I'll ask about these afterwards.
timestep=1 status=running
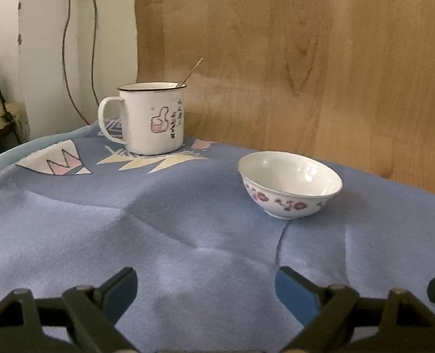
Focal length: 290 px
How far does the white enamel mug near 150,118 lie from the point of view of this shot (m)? Maybe 0.349 m.
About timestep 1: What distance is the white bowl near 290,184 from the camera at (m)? Close to 0.279 m.
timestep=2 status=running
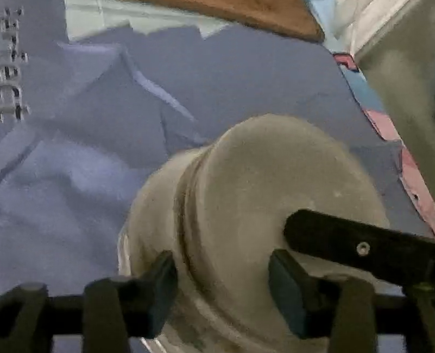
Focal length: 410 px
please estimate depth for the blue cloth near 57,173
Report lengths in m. The blue cloth near 57,173 sits about 0.188 m away.
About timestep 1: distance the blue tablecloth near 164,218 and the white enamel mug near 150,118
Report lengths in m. Somewhere around 0.168 m.
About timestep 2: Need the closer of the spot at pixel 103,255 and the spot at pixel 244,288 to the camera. It's the spot at pixel 244,288.
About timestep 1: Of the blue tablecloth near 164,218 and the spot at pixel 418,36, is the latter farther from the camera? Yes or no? yes
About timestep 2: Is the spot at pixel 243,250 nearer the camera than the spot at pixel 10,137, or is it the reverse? It looks like the spot at pixel 243,250 is nearer.
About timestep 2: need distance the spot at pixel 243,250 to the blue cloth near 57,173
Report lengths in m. The distance is about 0.106 m.
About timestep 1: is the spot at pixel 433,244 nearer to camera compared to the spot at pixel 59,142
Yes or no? yes
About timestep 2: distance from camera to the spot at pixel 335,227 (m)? 0.139 m, roughly.
